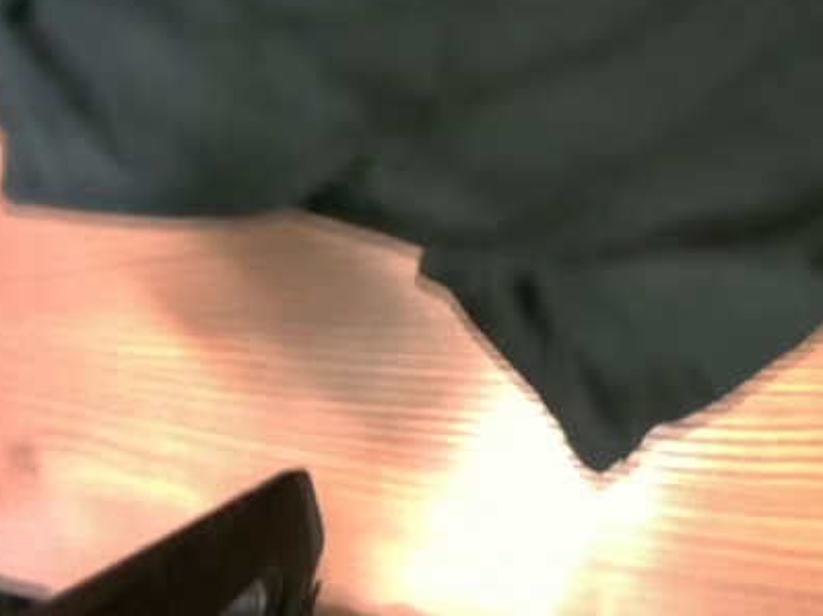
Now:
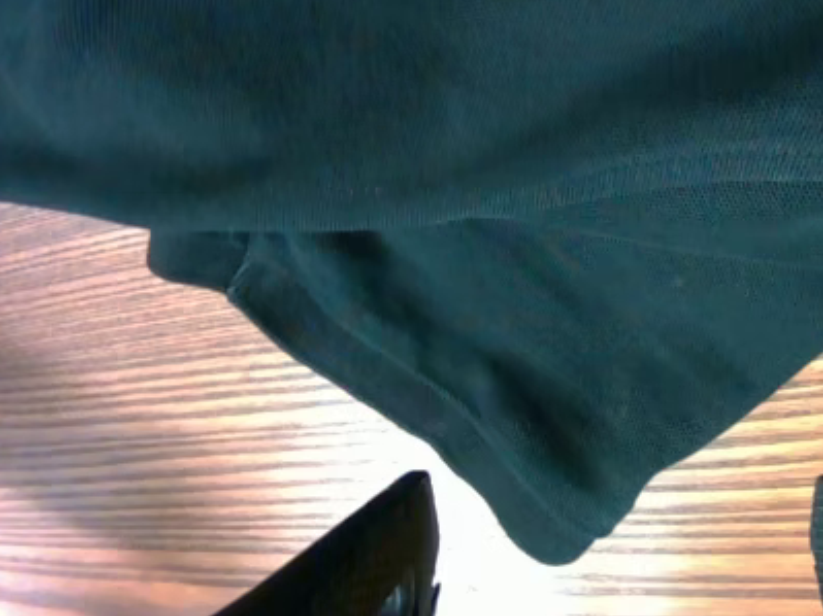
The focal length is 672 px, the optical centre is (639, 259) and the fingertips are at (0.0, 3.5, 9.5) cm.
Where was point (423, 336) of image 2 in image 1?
[546, 336]
